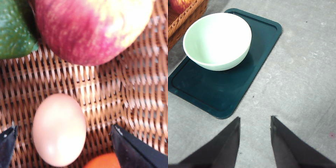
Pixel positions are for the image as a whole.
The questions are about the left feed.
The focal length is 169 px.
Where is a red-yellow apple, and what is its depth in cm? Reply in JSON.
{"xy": [91, 29], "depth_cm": 8.5}
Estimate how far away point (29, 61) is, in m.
0.152
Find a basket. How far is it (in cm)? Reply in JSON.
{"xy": [98, 90], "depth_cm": 16.1}
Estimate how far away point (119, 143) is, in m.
0.108
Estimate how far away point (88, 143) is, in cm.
16.8
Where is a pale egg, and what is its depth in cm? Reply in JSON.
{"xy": [59, 128], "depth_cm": 12.3}
